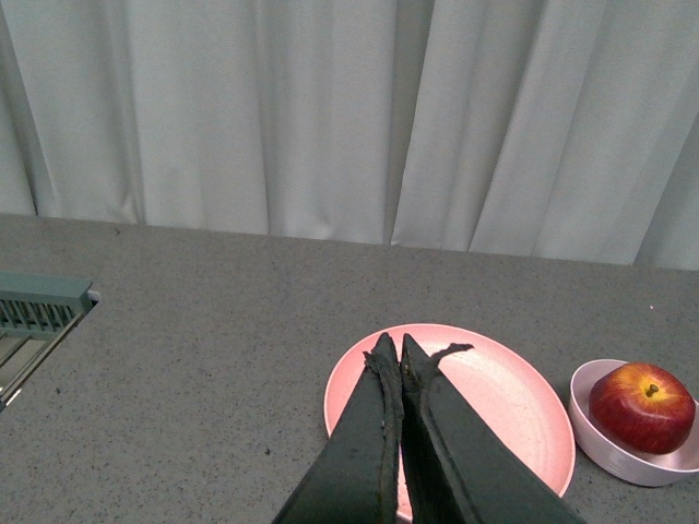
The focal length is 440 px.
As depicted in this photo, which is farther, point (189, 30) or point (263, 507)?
point (189, 30)

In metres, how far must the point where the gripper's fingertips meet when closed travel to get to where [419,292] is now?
0.515

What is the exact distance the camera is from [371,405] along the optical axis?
0.075 meters

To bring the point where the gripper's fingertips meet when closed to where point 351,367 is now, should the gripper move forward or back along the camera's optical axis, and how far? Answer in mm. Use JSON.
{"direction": "forward", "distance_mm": 349}

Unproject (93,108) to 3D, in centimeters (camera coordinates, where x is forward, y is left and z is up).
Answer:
(63.3, 37.4, 23.5)

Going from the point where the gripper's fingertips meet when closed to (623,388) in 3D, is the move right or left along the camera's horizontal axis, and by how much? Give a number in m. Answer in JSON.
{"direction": "right", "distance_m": 0.234}

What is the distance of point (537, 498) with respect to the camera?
0.191 ft

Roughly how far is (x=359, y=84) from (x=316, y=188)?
0.550ft

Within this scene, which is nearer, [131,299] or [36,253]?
[131,299]

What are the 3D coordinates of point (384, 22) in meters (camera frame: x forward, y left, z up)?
(0.537, -0.045, 0.306)

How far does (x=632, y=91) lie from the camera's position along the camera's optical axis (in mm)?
559

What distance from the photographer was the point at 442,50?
538 millimetres

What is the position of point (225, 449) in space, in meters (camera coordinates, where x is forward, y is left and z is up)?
(0.392, 0.111, -0.163)

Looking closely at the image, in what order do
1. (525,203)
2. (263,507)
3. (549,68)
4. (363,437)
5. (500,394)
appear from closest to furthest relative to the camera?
(363,437), (263,507), (500,394), (549,68), (525,203)

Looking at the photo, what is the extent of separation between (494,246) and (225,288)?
42.3cm

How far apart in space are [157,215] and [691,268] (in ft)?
2.903

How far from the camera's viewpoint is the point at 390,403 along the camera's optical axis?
0.250ft

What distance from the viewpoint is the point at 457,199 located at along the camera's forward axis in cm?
66.9

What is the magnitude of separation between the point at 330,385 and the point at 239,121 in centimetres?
40.3

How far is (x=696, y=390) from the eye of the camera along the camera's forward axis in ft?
1.579

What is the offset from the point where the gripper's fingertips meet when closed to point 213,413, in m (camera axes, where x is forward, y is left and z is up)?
(0.321, 0.142, -0.122)

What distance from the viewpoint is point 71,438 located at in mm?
395

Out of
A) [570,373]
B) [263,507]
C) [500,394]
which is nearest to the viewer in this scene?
[263,507]

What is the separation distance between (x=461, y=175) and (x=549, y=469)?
41.6 centimetres

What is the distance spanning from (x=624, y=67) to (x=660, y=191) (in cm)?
19.5

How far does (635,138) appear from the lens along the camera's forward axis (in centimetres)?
59.2

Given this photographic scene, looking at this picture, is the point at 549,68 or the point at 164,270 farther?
the point at 164,270
